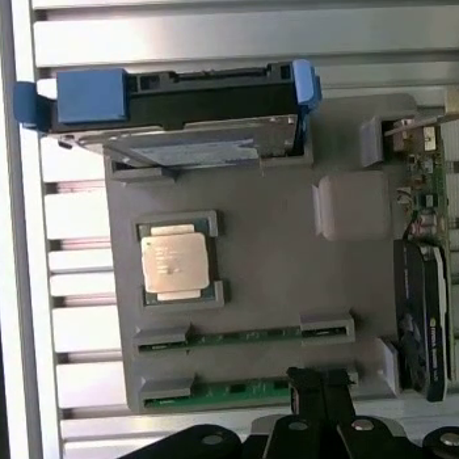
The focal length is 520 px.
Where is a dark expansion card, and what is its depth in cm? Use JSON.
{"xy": [424, 312], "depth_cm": 28.8}
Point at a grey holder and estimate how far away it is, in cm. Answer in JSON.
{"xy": [273, 265], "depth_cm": 35.7}
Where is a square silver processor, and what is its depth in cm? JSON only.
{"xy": [176, 262], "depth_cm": 34.1}
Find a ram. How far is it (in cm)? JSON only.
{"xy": [244, 337], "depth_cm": 34.2}
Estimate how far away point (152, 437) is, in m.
0.366
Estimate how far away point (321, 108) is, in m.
0.357
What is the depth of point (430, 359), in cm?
29.0
